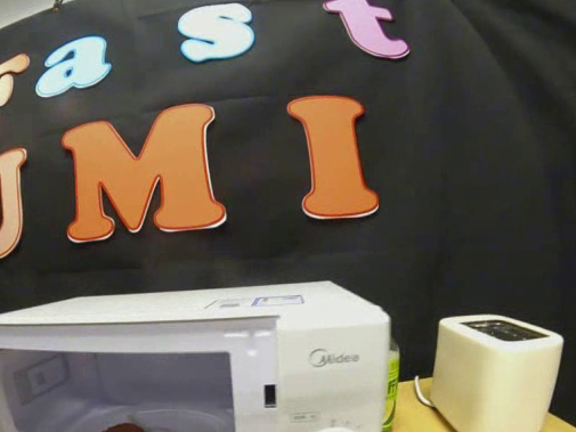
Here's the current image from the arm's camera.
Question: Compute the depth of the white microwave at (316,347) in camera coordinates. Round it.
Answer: ~24 cm.

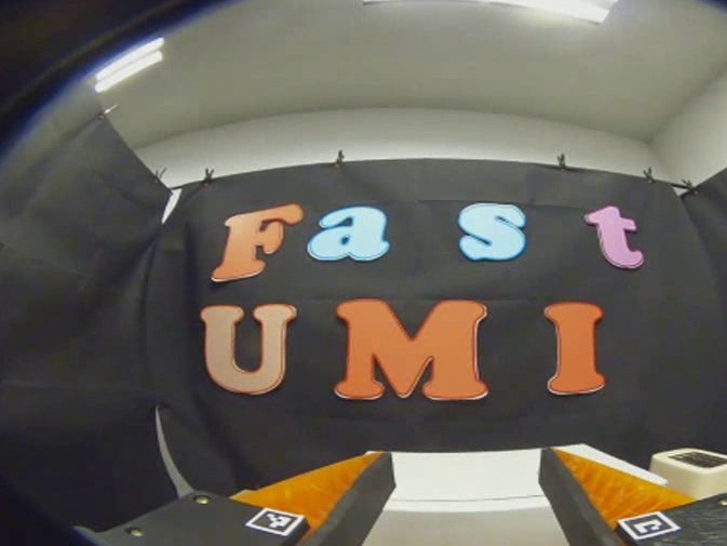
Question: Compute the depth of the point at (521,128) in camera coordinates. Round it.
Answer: ~173 cm.

